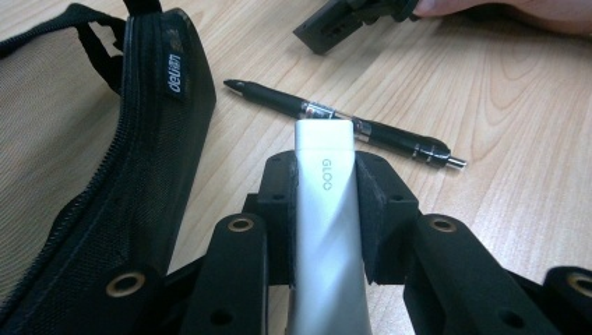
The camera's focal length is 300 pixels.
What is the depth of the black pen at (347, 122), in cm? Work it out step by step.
Actual size ≈ 14.6 cm
Opposite edges: (227, 79), (465, 164)
Apparent size = √((465 − 227)² + (164 − 79)²) = 253 px
Depth = focal length × actual size ÷ apparent size = 300 × 14.6 ÷ 253 = 17.3 cm
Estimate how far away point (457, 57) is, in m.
0.21
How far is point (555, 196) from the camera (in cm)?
15.9
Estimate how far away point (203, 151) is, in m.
0.17
